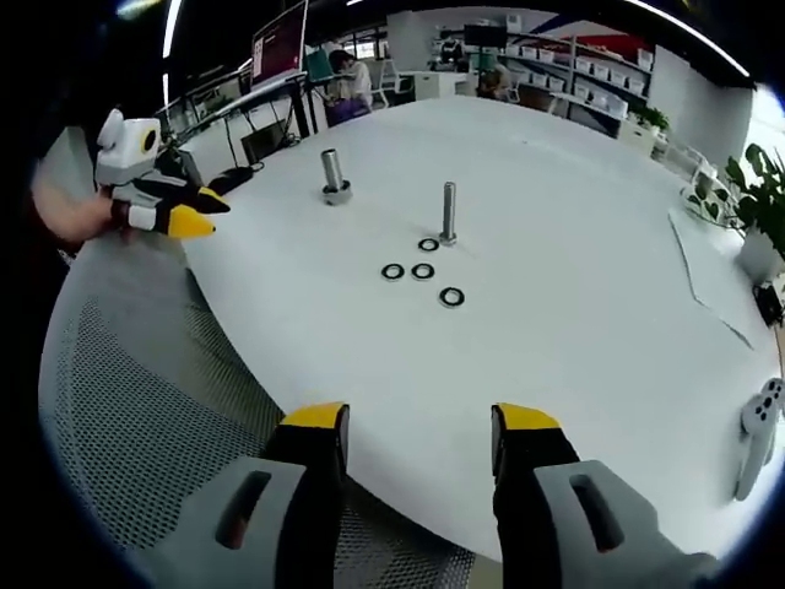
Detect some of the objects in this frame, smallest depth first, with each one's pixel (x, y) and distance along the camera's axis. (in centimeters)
black metal washer: [423, 271], 22.0 cm
black metal washer: [391, 271], 22.2 cm
silver metal bolt: [448, 236], 23.5 cm
black metal washer: [429, 246], 24.0 cm

